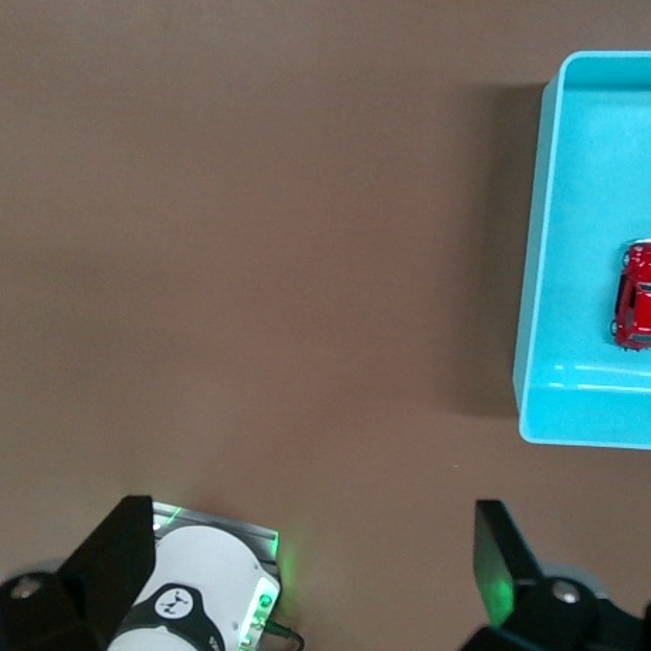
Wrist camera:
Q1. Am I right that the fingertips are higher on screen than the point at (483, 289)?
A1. no

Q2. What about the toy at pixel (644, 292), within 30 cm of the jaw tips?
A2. no

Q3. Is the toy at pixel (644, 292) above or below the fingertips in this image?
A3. above

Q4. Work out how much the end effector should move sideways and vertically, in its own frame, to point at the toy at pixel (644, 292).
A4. right 28.1 cm, up 3.8 cm

